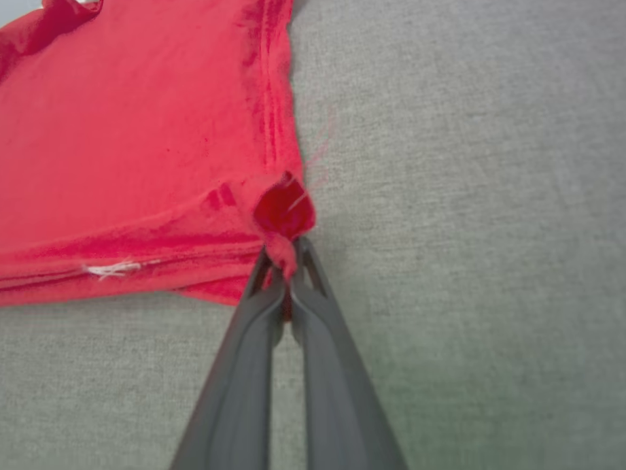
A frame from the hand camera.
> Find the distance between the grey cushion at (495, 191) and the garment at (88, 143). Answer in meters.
0.202 meters
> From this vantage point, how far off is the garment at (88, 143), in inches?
6.8 inches
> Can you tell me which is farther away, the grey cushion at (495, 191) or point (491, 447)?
the grey cushion at (495, 191)
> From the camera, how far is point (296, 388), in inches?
4.4 inches
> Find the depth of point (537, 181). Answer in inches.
5.0 inches
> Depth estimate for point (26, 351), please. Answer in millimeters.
134 millimeters
